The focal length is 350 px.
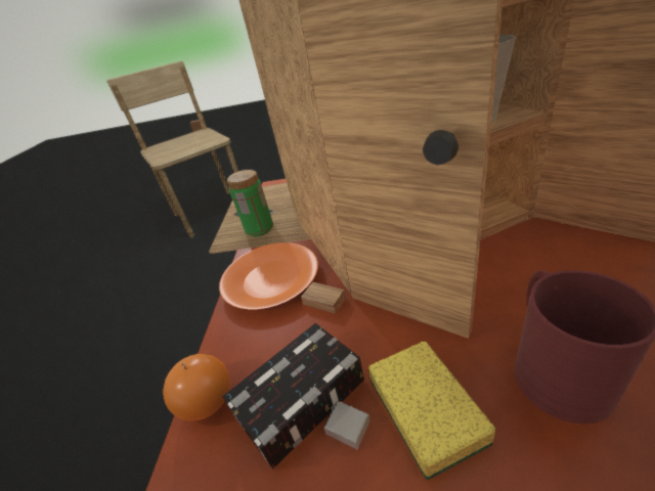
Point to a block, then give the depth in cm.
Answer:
(347, 425), 34.9 cm

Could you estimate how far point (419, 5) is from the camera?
25.5 cm

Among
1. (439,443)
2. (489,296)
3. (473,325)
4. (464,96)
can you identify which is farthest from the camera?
(489,296)

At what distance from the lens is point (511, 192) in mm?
604

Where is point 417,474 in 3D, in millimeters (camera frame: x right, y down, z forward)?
(81, 207, 318)

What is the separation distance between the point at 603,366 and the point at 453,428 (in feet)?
0.430

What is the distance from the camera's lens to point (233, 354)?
18.41 inches

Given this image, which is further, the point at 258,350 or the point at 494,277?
the point at 494,277

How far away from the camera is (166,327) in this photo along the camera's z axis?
1485 mm

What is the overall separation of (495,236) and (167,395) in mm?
515

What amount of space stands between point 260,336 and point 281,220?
0.306m

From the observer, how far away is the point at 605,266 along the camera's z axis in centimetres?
47.9

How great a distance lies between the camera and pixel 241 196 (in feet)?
2.107

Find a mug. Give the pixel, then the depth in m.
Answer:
(572,362), 0.290 m

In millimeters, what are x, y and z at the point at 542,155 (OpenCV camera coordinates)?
(324, -135, 529)

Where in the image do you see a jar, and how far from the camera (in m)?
(250,203), 0.651 m

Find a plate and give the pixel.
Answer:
[268, 275]

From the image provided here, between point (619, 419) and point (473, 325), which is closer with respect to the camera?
point (619, 419)

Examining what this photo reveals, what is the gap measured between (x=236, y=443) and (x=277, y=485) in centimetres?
6.5

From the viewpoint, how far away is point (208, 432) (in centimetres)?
38.6

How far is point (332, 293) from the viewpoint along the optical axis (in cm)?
50.5
